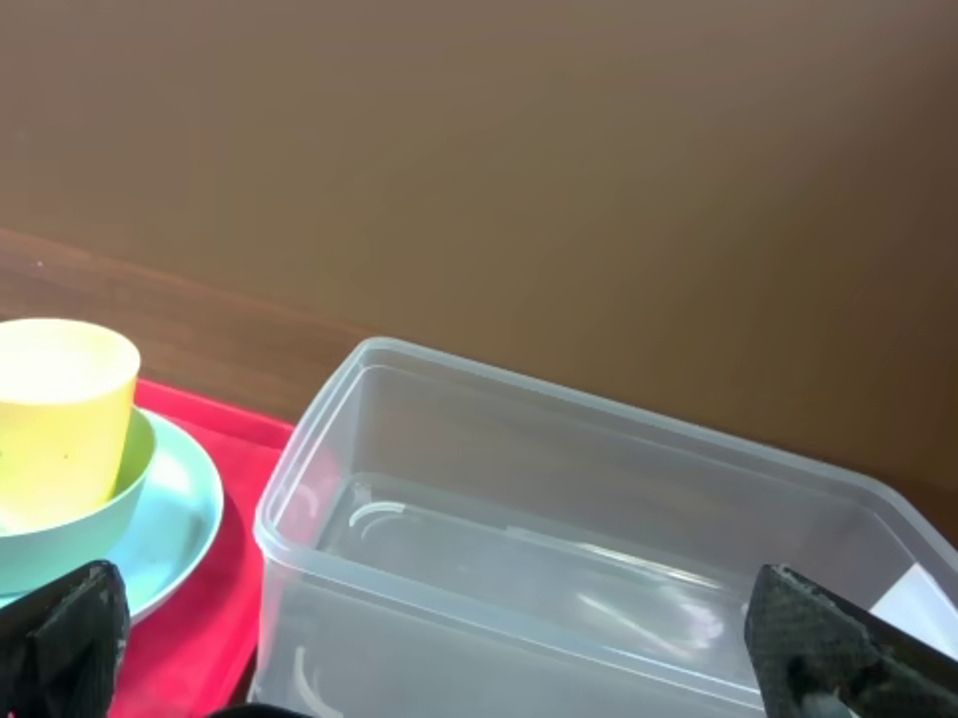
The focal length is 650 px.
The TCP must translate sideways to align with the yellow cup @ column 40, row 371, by 6.8 inches to the left.
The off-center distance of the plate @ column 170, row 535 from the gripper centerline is 5.2 inches to the left.
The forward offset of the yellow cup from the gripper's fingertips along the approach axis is 7.0 inches.
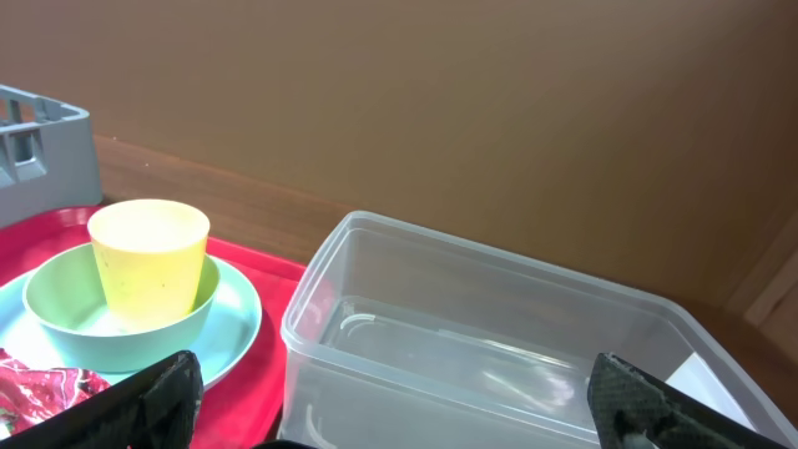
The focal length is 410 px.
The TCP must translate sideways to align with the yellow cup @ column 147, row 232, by 6.8 inches to the left.
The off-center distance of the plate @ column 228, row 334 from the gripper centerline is 5.2 inches to the left.
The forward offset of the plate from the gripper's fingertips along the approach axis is 7.2 inches.
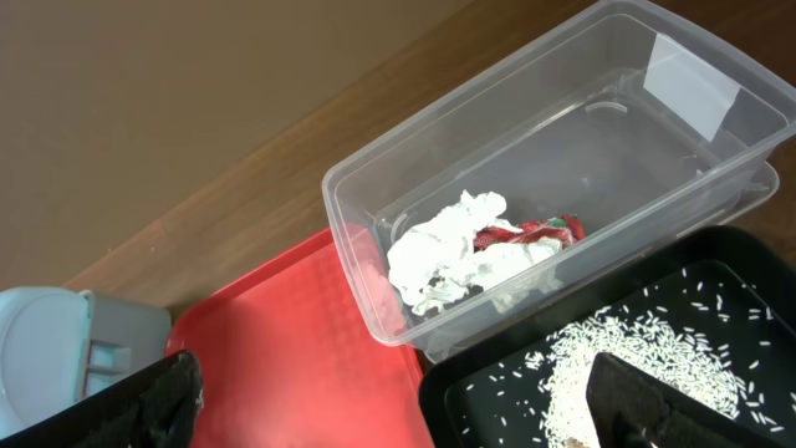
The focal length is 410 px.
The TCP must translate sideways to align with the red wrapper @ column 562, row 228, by 5.7 inches to the right.
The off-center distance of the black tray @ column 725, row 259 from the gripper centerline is 10.0 inches to the right.
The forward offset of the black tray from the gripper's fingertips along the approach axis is 7.8 inches.
